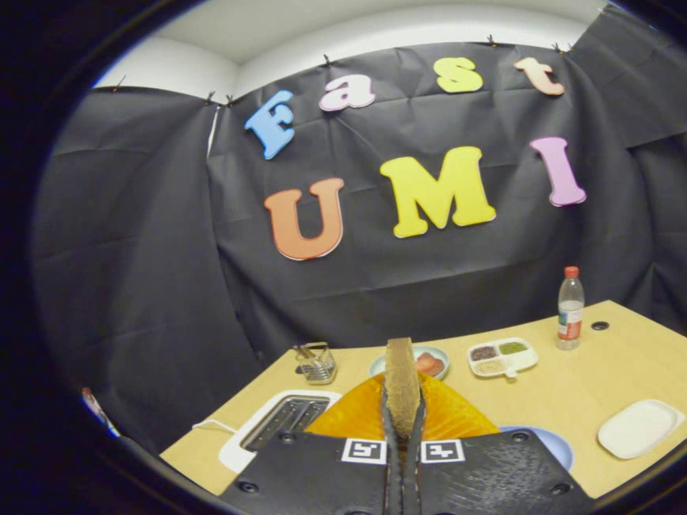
From the white toaster at <277, 421>, how far is the plastic bottle at <570, 308> (cm)? Answer: 60.7
From the surface at <346, 133>, how far is the surface at <459, 70> (cm)? Answer: 59.4
From the surface at <324, 230>, how far is the surface at <203, 206> (cm)? Answer: 56.6
From the surface at <238, 383>, how far is the surface at <514, 200> (cm)? Answer: 132.4
As seen in the photo, which lies farther from the camera: the white toaster at <277, 421> or the plastic bottle at <570, 308>? Answer: plastic bottle
